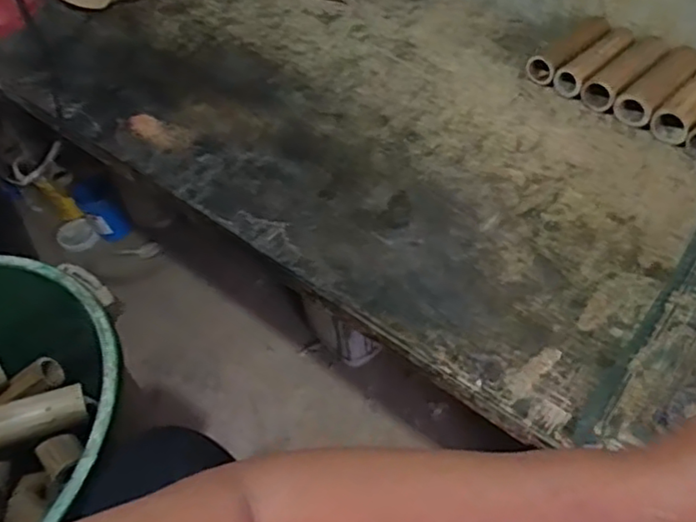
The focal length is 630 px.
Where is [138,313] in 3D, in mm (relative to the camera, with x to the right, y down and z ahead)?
(-449, 113, 1425)

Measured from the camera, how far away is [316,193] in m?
0.85

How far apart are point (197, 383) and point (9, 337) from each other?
418 millimetres

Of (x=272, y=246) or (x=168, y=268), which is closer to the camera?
(x=272, y=246)

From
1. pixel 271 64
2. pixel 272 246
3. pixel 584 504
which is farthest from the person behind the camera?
pixel 271 64

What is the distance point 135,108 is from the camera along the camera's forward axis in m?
1.00

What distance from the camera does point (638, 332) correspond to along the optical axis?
67.5 cm

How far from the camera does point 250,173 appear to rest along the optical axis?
34.82 inches

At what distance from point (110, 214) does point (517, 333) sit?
46.16 inches

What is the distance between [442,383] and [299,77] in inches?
22.42

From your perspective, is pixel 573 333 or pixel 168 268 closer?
pixel 573 333

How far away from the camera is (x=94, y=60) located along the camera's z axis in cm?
105.6

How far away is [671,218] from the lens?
77.6 cm

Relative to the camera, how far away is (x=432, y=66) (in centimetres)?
101.9

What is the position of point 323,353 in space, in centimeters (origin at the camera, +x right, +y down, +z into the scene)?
(-4.6, 18.9, 130.8)

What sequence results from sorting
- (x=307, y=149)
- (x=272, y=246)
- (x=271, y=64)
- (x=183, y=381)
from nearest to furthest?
(x=272, y=246) → (x=307, y=149) → (x=271, y=64) → (x=183, y=381)

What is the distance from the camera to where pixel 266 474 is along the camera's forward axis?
0.39 m

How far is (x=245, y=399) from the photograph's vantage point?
4.227 ft

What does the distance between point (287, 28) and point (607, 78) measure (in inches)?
21.85

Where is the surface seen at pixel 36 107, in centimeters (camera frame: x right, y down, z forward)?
(-51.5, -25.6, 109.4)

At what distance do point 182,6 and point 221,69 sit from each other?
21.9cm

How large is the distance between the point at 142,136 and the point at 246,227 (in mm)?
251

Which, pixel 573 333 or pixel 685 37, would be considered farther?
pixel 685 37
